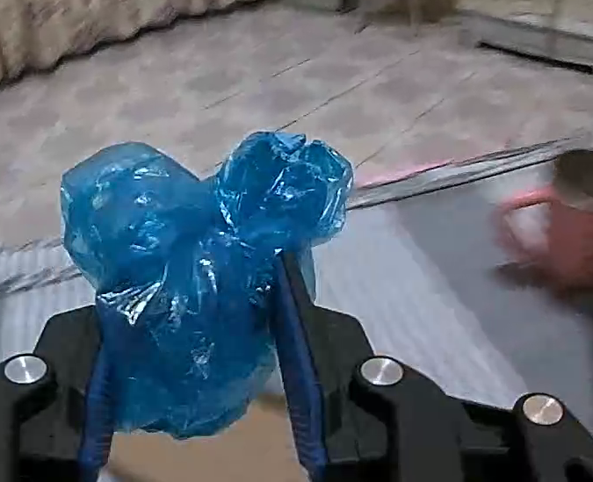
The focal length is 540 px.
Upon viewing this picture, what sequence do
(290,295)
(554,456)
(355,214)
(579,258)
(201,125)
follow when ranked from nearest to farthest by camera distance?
1. (554,456)
2. (290,295)
3. (579,258)
4. (355,214)
5. (201,125)

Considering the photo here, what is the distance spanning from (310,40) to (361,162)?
1074 mm

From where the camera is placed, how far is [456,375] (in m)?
0.278

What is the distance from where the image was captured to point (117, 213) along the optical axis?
111mm

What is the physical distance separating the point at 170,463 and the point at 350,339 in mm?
182

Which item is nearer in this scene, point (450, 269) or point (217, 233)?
point (217, 233)

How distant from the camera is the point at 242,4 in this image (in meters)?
2.819

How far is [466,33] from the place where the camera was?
6.899 ft

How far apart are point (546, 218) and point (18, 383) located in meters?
0.308

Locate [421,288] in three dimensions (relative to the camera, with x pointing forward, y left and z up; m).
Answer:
(0.333, -0.078, -0.031)

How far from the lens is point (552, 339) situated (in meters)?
0.291

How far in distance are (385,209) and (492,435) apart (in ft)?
1.068

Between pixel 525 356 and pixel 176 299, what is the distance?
0.244 m

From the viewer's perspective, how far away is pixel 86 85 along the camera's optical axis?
193.9cm

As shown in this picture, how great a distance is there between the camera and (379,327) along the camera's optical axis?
308 mm

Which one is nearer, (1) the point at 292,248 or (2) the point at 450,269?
(1) the point at 292,248

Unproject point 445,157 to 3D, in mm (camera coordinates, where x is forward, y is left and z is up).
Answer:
(1409, -404, 209)

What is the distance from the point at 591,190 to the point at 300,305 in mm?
297

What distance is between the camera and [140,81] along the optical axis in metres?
1.952

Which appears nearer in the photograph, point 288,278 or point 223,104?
point 288,278

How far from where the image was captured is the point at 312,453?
0.242ft

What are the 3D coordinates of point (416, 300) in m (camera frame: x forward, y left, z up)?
(0.325, -0.073, -0.038)

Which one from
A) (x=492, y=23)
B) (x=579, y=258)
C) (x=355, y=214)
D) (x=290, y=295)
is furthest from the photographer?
(x=492, y=23)
